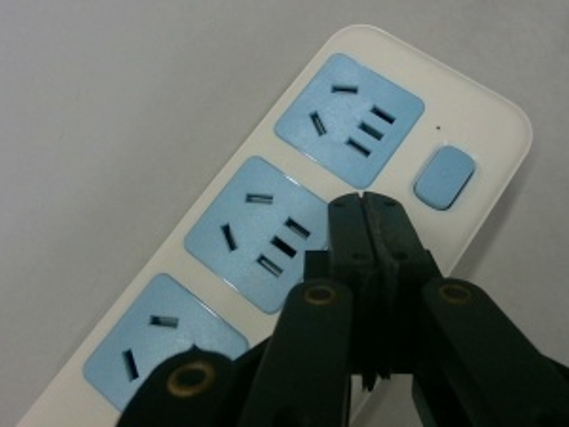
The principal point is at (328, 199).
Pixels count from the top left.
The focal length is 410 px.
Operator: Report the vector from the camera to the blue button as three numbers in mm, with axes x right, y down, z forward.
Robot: (34, -8, 116)
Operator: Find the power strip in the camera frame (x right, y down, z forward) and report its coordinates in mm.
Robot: (16, -22, 122)
